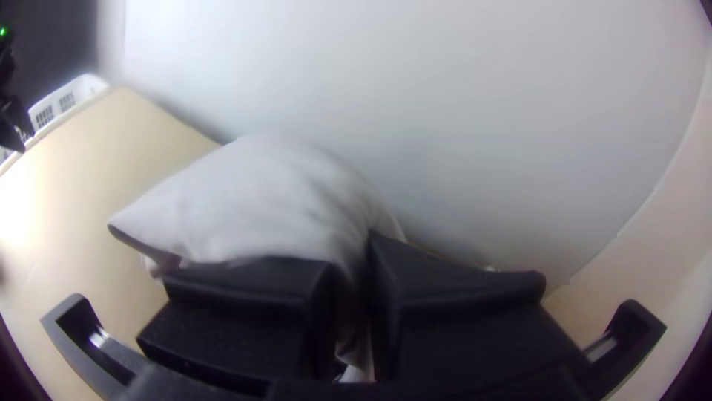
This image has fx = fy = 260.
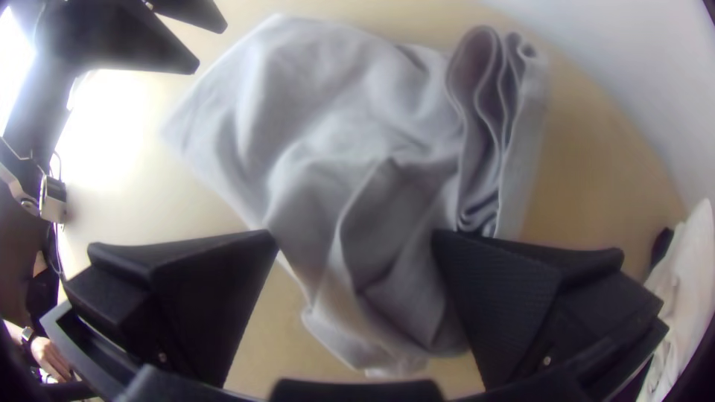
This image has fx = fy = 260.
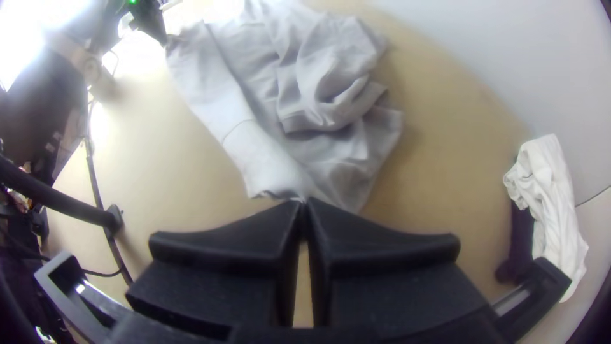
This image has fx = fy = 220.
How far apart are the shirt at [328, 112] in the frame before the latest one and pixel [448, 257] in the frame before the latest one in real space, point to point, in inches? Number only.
4.5
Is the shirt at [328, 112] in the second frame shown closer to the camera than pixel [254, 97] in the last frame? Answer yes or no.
Yes
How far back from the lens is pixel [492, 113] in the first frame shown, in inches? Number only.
15.3
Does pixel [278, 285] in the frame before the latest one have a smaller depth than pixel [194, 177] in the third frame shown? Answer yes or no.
Yes
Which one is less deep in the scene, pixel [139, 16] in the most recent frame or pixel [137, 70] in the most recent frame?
pixel [139, 16] in the most recent frame
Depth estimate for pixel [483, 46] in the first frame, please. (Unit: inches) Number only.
13.2
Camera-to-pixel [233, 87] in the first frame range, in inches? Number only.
21.1
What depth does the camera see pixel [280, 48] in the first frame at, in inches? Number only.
17.6
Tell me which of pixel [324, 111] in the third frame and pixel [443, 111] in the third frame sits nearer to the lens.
pixel [324, 111] in the third frame
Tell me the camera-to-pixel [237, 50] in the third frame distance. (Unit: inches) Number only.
14.2
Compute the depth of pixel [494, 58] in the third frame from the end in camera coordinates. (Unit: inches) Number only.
13.4
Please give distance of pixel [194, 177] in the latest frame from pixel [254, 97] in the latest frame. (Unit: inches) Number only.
5.7
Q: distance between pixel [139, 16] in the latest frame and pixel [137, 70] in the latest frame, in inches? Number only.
6.1
